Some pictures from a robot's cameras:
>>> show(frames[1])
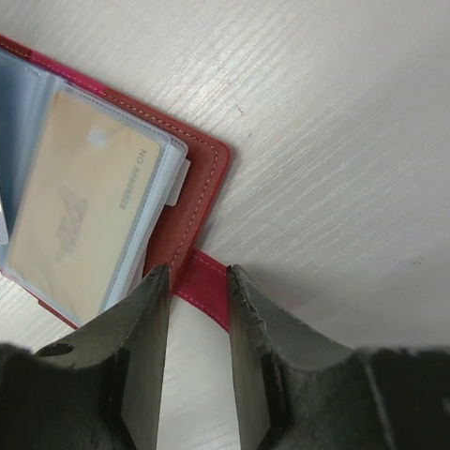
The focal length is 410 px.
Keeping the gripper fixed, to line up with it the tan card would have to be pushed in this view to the right.
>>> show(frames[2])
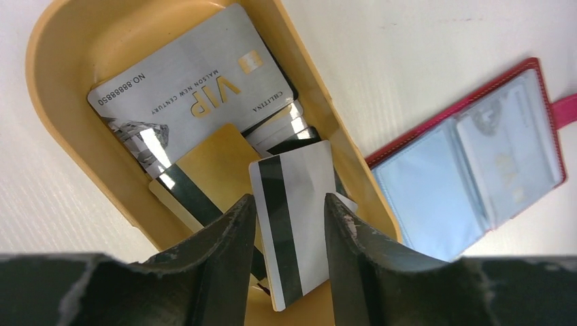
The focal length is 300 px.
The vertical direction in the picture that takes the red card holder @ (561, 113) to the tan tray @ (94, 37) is up.
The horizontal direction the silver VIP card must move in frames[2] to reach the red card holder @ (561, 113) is right.
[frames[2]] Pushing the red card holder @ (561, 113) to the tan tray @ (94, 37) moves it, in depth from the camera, closer
